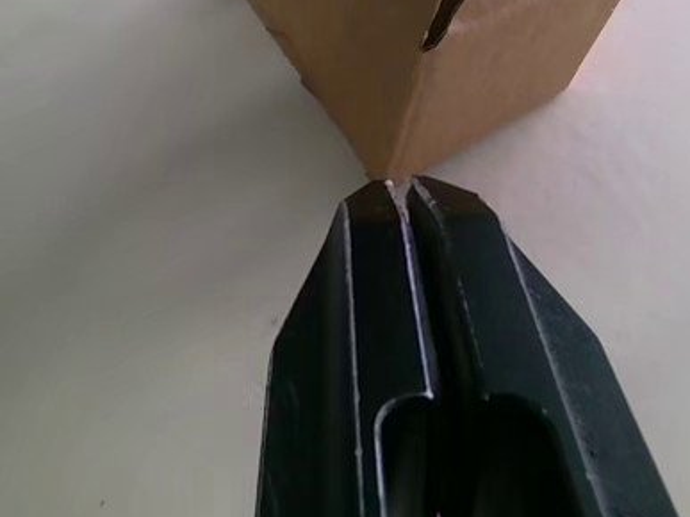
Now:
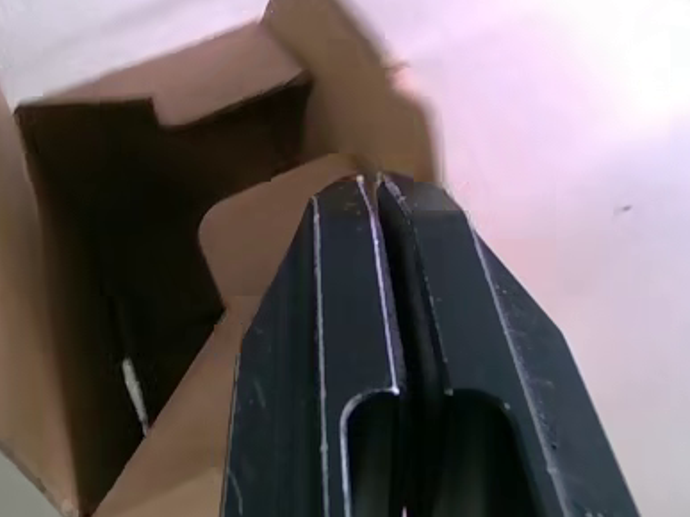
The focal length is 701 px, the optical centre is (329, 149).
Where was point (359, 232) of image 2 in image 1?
on the gripper
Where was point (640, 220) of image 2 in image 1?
out of view
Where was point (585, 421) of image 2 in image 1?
on the gripper
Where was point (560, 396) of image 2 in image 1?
on the gripper
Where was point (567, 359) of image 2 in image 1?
on the gripper
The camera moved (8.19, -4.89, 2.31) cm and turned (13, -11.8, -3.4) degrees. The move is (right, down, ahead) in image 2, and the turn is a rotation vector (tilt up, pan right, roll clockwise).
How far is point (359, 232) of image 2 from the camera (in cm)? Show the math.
Same point in image 1: it moves with the camera, so can't triangulate
Estimated depth ~ 7.6 cm
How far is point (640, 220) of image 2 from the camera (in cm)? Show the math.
Same point in image 1: out of view, so can't triangulate
Estimated depth ~ 18.8 cm
